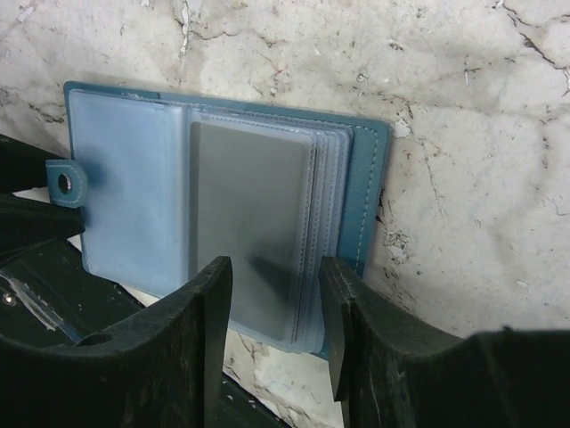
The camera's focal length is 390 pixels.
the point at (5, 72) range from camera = 9.0 inches
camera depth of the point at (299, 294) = 6.3 inches
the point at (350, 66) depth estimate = 5.4 inches
